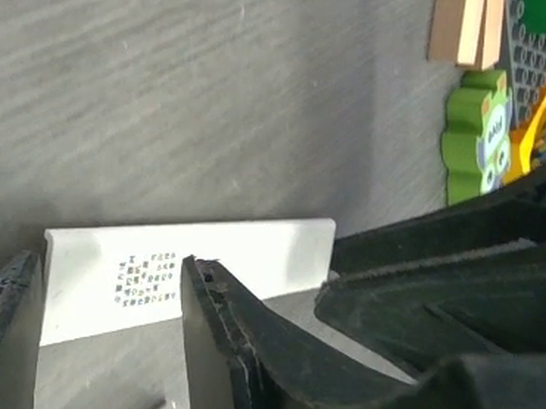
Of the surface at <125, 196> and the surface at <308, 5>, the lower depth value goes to the surface at <125, 196>.
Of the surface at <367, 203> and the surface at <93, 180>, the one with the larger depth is the surface at <367, 203>.
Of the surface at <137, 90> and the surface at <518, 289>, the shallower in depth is the surface at <137, 90>.
